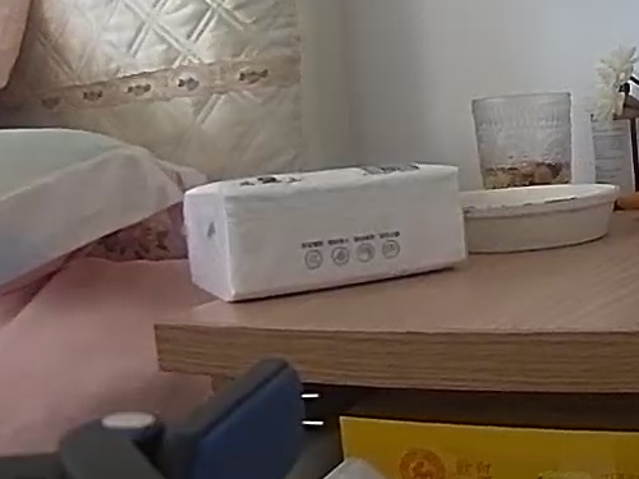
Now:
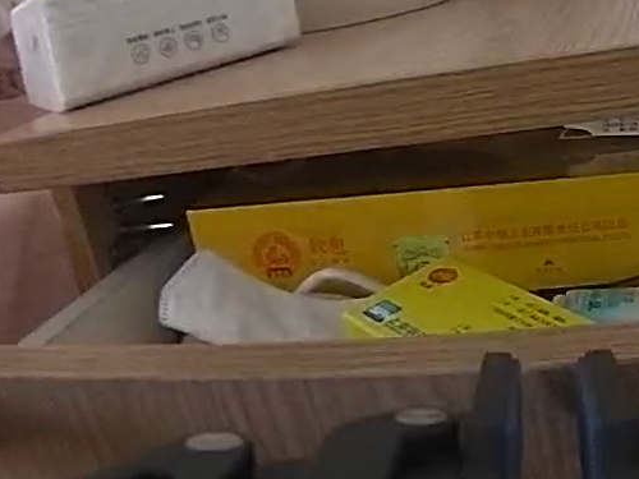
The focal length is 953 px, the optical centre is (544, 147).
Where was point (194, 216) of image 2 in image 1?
[347, 422]
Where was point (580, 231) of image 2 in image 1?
out of view
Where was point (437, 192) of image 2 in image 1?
[587, 432]
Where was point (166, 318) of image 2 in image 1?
out of view
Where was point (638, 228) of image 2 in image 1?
out of view
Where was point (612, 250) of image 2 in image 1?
out of view
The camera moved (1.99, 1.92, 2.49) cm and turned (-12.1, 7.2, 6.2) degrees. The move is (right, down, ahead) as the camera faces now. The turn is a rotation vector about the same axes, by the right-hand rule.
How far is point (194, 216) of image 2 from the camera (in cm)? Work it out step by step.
In image 1: (347, 422)
Lens distortion: too large to triangulate
Depth by eye ≈ 40.5 cm
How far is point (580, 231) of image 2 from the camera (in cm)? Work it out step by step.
In image 1: out of view, so can't triangulate
Depth by eye ≈ 39.1 cm
